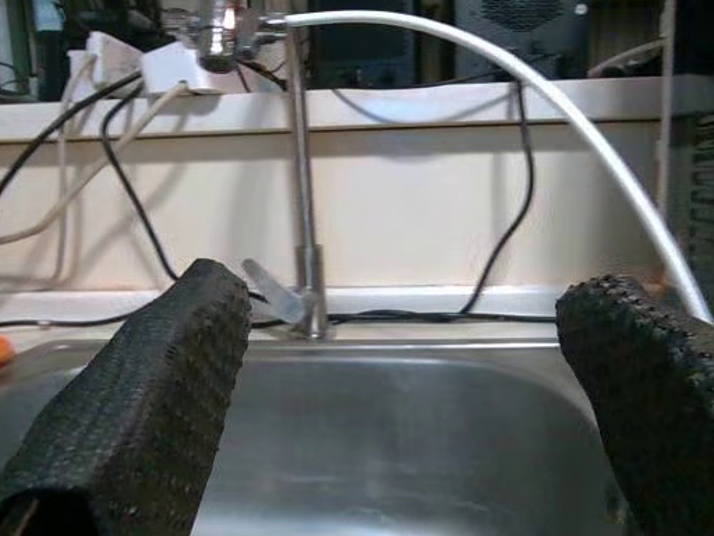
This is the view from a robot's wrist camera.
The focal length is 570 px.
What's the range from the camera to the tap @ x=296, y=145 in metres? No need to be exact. 0.50 m
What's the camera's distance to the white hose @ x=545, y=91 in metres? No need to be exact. 0.26 m
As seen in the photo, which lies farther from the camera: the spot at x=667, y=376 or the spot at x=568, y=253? The spot at x=568, y=253
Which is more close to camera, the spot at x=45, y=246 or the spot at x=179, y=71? The spot at x=179, y=71
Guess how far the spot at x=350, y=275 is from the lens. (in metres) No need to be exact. 0.58 m
